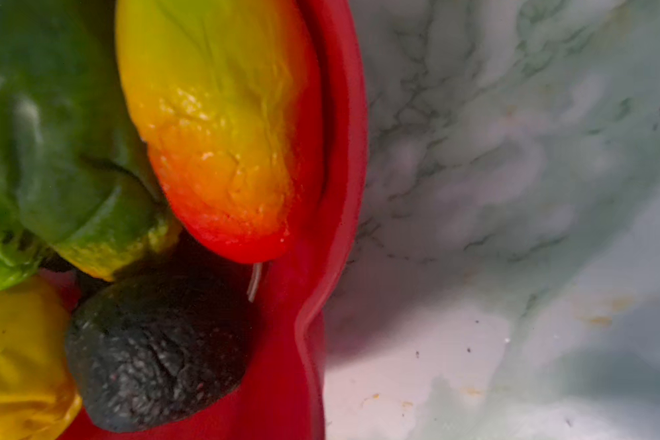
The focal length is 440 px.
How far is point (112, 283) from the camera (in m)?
0.148
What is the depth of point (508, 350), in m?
0.124
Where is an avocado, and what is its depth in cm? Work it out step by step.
Position in the image: (161, 330)
Opposite edges: (138, 275), (188, 417)
Span in the image = √((188 - 138)² + (417 - 275)²) = 151 px
True span ≈ 4.5 cm
Distance from the camera = focal length · true span / span in the image = 440 · 4.5 / 151 = 13.1 cm
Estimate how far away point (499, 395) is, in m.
0.128
